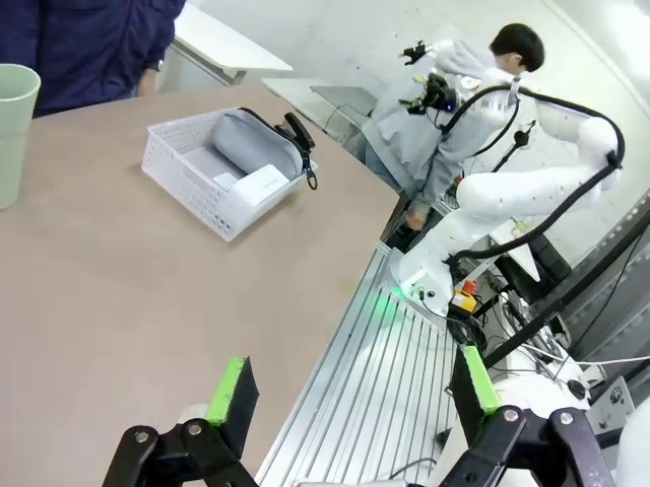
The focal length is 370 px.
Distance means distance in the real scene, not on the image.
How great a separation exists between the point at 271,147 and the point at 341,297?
30.1 cm

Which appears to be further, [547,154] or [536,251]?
[547,154]

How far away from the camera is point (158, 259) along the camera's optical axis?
0.443m

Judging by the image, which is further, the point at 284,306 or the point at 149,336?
the point at 284,306

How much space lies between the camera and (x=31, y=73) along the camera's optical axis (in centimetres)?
27.8

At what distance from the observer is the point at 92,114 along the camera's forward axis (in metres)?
0.549

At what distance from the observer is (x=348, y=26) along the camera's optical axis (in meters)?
3.179

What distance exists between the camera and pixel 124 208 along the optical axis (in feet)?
1.510

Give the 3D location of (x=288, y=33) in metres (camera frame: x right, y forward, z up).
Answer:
(-0.355, 3.180, 2.113)

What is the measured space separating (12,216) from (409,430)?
757mm

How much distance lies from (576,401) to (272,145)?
1.152 m

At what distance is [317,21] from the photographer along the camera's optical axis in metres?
3.267

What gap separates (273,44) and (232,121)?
308.8cm

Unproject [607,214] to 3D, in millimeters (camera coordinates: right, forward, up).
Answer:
(2843, 2922, 348)

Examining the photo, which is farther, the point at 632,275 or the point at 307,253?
the point at 632,275

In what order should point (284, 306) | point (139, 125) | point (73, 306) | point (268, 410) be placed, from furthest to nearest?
point (139, 125)
point (284, 306)
point (268, 410)
point (73, 306)

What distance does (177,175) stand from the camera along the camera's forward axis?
0.515 meters

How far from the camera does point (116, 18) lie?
20.24 inches

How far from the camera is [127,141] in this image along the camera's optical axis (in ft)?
1.829

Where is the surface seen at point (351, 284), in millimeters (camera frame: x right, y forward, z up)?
(48, 654, -63)

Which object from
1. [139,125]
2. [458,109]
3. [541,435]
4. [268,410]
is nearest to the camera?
[541,435]

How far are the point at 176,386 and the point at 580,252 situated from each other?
3984mm

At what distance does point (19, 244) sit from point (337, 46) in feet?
11.925
